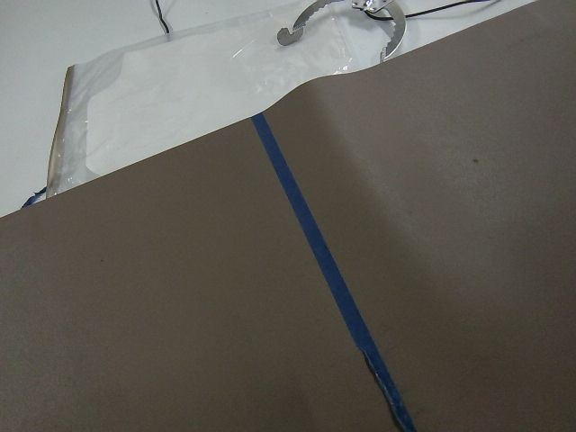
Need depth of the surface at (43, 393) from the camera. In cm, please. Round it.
26 cm

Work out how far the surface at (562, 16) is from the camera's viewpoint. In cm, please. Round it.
34 cm

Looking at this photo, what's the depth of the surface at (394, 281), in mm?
254 mm

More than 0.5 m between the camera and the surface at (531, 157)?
no

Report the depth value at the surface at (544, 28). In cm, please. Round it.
33 cm

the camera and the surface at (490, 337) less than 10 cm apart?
no

